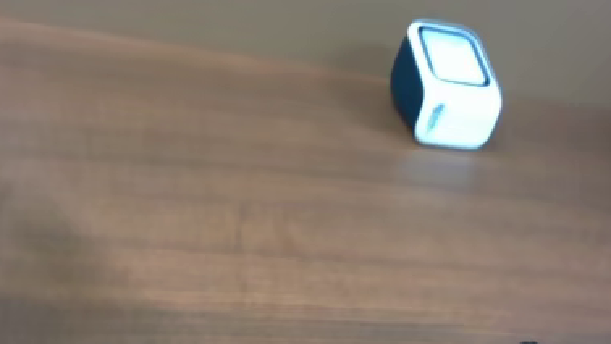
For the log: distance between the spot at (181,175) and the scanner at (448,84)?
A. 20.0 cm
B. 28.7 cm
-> B. 28.7 cm
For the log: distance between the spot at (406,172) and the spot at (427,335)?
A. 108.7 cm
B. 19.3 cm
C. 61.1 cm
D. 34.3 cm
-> B. 19.3 cm
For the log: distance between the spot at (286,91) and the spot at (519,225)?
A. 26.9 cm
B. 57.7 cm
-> A. 26.9 cm
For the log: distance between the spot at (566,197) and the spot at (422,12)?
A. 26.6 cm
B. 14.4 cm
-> A. 26.6 cm
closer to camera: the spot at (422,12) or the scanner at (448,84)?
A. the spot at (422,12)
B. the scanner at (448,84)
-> B. the scanner at (448,84)
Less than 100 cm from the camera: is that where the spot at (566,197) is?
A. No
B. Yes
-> B. Yes
